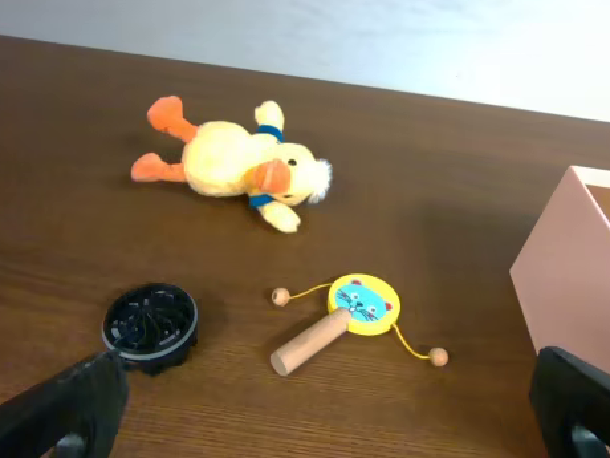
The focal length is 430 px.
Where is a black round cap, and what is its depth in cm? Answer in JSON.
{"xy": [151, 324], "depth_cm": 24.2}
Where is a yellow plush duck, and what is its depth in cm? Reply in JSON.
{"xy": [231, 162], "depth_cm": 33.5}
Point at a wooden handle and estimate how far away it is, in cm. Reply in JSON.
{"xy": [310, 343], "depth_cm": 25.5}
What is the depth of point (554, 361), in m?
0.087
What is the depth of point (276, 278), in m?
0.310
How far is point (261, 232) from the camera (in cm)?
34.4
